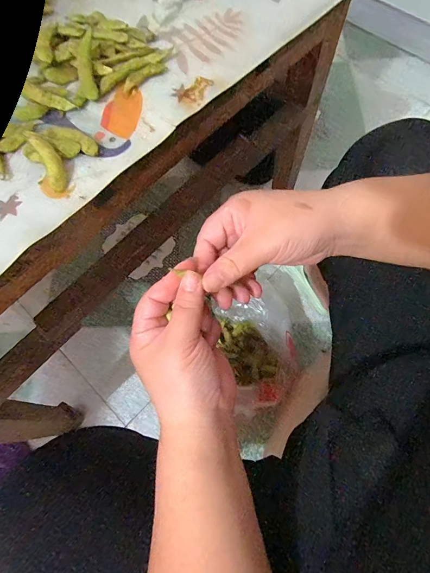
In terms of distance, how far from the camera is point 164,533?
199 millimetres

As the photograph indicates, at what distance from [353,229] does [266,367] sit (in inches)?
18.98

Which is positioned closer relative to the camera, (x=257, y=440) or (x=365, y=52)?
(x=257, y=440)

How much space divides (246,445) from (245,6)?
0.698 metres

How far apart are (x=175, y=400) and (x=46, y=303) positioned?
0.255 meters

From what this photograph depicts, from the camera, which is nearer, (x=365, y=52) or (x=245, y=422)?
(x=245, y=422)

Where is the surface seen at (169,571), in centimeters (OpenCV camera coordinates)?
(-2.6, 16.4, 18.8)

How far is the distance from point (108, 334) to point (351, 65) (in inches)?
44.06

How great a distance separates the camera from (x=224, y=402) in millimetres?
230

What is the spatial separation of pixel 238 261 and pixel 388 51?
120.1cm

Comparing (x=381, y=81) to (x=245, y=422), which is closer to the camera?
(x=245, y=422)

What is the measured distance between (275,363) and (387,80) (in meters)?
1.004

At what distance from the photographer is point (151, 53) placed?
304 millimetres

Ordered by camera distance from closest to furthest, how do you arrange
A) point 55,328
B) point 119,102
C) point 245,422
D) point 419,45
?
point 119,102, point 55,328, point 245,422, point 419,45

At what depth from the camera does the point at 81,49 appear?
11.43 inches

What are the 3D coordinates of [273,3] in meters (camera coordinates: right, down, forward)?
(0.061, -0.295, 0.339)

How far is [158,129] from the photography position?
0.919 feet

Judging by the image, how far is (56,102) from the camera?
290 millimetres

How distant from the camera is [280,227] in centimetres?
22.2

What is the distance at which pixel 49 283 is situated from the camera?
388 millimetres

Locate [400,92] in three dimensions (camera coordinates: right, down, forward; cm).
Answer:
(60.0, -62.6, 105.3)

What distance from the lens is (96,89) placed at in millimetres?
287

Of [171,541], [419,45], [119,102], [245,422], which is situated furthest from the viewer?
[419,45]
